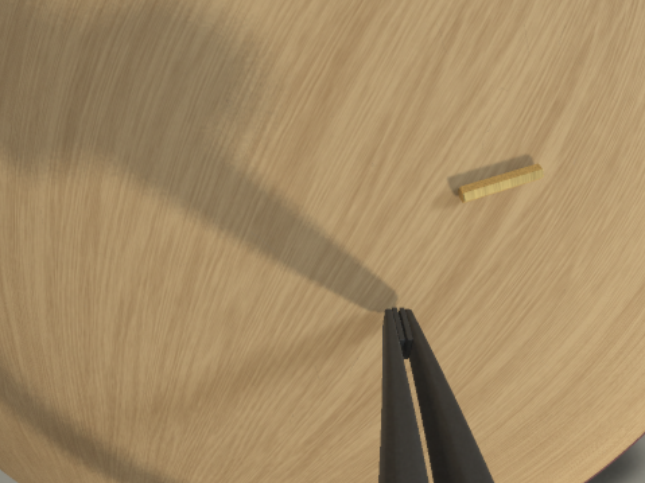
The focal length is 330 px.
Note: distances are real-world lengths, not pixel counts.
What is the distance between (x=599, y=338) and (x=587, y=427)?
0.148 meters

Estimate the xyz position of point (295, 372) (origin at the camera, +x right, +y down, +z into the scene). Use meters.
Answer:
(-0.015, 0.071, 0.168)

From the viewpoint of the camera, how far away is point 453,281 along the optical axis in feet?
0.472

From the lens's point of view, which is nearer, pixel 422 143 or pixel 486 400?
pixel 422 143

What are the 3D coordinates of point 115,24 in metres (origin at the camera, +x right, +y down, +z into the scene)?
(-0.087, -0.091, 0.098)

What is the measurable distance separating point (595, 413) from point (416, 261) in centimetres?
27.5

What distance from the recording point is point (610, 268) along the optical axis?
140mm

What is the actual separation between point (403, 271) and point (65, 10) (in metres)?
0.202

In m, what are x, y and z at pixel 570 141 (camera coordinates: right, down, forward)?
(0.112, -0.045, 0.114)

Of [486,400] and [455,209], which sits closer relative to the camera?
[455,209]

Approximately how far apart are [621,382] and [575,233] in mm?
199

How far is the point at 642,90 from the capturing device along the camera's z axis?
0.098 meters

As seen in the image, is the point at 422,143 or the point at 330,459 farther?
the point at 330,459

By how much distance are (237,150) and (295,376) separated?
12.1 cm

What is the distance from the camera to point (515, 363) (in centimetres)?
16.8

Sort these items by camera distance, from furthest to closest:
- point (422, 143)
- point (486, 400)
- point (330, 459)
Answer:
1. point (330, 459)
2. point (486, 400)
3. point (422, 143)

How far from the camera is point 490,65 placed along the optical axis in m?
0.104

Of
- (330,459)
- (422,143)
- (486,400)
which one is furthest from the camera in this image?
(330,459)

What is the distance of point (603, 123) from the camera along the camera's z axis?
4.28 inches

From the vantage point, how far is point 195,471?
0.758 ft

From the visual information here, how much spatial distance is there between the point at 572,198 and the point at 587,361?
136mm

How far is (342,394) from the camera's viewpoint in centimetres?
17.6

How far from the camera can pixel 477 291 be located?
0.146m
